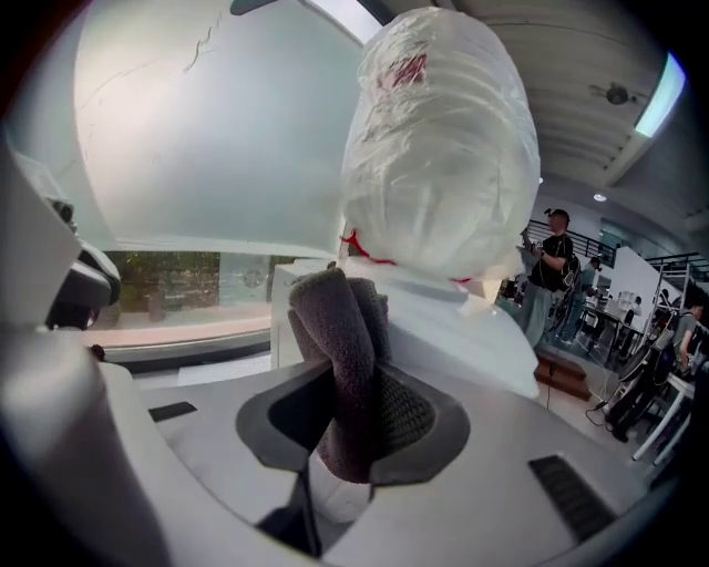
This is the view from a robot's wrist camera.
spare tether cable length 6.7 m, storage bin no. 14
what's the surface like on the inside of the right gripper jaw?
Black with a textured grid pattern
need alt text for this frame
A wrist-camera view of a gripper holding a dark fuzzy cloth, with a plastic-wrapped object behind it and people working in a large room.
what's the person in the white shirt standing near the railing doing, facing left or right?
The shirt is black; they're facing left.
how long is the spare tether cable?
6.7 m
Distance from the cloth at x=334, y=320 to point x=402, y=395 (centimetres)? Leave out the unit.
5.2
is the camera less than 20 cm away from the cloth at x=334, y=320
Yes
